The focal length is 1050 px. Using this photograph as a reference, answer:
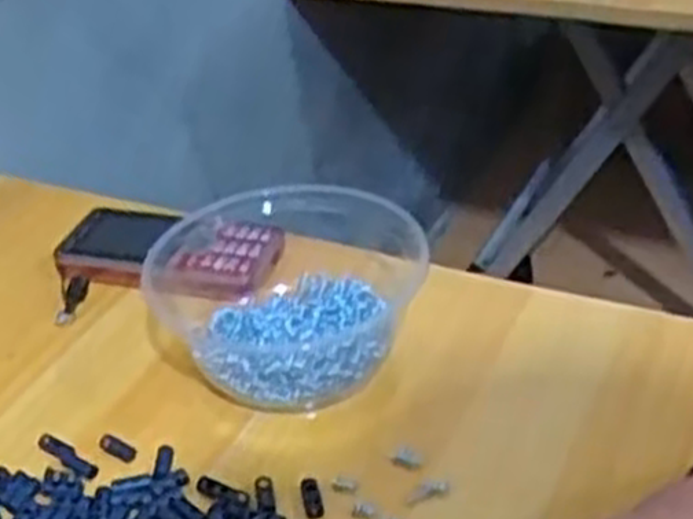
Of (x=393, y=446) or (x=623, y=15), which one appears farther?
(x=623, y=15)

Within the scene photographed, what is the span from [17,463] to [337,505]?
15.4 cm

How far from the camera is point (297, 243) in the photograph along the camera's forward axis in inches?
24.43

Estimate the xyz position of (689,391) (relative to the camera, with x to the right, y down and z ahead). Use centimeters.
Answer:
(16.0, 6.2, 50.1)

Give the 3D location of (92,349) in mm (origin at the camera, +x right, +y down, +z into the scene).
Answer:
(-137, 49, 561)

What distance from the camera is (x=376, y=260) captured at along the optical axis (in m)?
0.61

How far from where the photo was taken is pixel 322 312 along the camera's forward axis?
542mm

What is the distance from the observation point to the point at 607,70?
124.5 cm

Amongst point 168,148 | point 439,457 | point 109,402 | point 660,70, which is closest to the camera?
point 439,457

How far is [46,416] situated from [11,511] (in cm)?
6.3

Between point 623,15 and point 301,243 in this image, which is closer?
point 301,243

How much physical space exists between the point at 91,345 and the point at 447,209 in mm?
1059

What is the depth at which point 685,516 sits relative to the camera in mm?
268

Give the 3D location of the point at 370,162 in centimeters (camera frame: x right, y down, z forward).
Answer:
(2.8, -11.5, 125.3)

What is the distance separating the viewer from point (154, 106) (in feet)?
2.88

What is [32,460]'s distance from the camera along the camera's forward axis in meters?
0.48

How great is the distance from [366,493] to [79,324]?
212mm

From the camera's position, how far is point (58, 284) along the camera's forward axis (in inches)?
23.95

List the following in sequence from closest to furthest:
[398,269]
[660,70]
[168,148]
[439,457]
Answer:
[439,457] < [398,269] < [168,148] < [660,70]

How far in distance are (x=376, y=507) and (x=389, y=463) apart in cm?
3.0

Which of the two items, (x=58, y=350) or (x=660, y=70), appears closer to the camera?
(x=58, y=350)

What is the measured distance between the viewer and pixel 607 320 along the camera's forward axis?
54.3 centimetres

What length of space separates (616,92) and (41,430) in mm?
962
